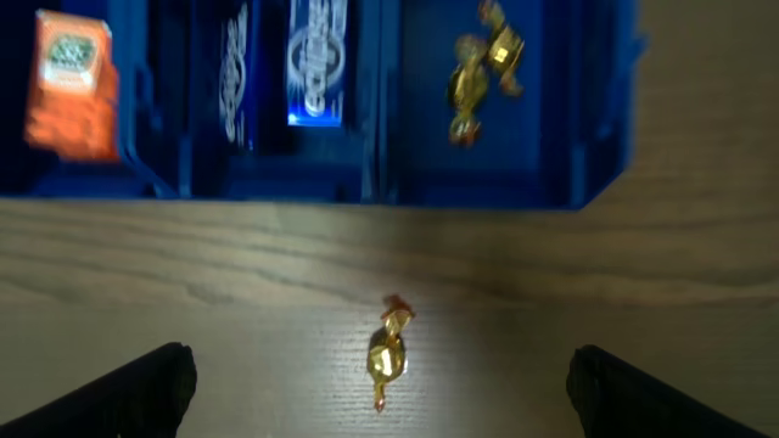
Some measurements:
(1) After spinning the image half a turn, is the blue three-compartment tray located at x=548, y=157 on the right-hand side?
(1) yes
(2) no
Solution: 2
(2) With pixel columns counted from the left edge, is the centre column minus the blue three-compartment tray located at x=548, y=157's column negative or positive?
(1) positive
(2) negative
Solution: 2
